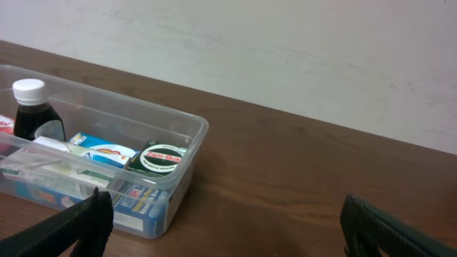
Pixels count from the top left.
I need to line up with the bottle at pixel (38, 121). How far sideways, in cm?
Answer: Left by 23.6 centimetres
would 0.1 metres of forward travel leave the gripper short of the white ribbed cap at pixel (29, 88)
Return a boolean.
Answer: True
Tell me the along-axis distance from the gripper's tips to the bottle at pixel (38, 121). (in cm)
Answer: 19.1 centimetres
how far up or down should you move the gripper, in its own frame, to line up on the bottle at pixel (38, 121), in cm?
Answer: Down by 4.0 centimetres
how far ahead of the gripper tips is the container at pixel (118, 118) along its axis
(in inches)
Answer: 9.8 inches
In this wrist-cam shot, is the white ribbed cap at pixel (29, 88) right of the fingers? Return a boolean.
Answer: False
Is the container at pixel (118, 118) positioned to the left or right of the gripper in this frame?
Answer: Left
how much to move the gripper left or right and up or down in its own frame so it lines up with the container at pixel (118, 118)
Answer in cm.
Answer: Left by 16.5 centimetres, down by 6.1 centimetres
